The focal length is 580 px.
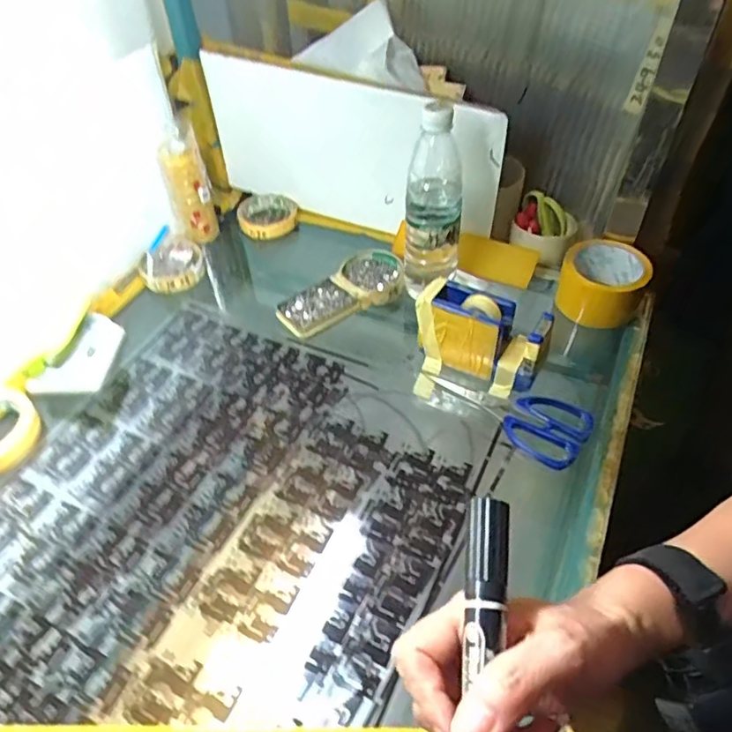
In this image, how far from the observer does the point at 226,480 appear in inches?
22.26

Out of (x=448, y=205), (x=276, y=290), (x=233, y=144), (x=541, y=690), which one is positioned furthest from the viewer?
(x=276, y=290)

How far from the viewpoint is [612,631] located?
270 millimetres

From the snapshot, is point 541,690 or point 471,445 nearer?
point 541,690

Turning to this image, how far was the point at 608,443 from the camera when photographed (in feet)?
1.90

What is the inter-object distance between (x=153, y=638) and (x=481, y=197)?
0.59 meters

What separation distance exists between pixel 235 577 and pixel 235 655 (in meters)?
0.06

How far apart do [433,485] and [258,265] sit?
2.039ft

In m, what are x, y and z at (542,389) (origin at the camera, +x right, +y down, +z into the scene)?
(0.265, 0.035, 0.876)

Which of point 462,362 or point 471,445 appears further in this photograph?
point 471,445

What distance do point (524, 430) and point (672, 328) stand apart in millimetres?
1035

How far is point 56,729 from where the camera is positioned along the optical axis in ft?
1.38

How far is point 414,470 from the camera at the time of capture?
0.56 meters

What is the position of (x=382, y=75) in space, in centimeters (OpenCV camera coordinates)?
(2.1, -38.1, 76.7)

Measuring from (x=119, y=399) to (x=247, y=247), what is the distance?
0.44 m

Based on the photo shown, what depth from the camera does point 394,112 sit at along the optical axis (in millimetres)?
666

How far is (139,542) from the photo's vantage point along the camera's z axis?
20.61 inches

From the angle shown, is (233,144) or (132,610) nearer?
(132,610)

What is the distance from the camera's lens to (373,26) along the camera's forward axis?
2.458ft

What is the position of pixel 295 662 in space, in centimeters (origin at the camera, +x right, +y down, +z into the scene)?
(-5.4, 22.8, 44.9)

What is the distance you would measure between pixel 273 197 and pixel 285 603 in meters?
0.62

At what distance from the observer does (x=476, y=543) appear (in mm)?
273

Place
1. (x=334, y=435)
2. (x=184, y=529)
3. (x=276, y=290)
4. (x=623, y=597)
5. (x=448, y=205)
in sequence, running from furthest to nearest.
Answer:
(x=276, y=290)
(x=448, y=205)
(x=334, y=435)
(x=184, y=529)
(x=623, y=597)
